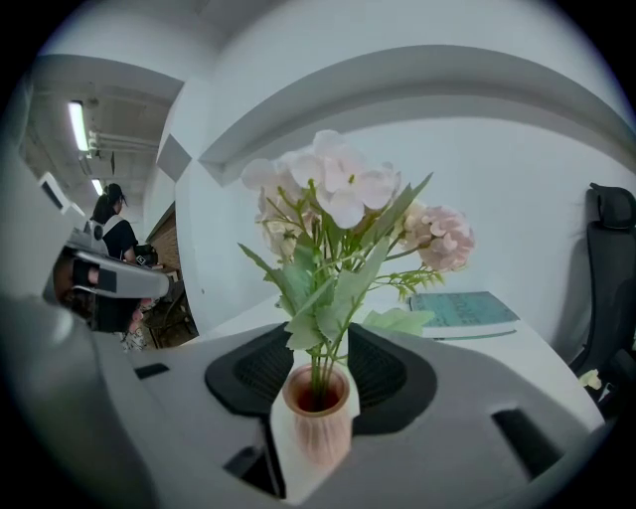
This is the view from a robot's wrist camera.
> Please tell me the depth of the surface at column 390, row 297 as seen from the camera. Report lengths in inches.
Around 17.3 in
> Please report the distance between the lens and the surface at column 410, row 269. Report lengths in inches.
Around 15.8 in
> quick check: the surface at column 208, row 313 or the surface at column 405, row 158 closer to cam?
The surface at column 405, row 158
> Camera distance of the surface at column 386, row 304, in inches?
Around 16.7 in
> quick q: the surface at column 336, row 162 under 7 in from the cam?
Yep
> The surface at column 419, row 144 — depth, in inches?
Around 13.3 in
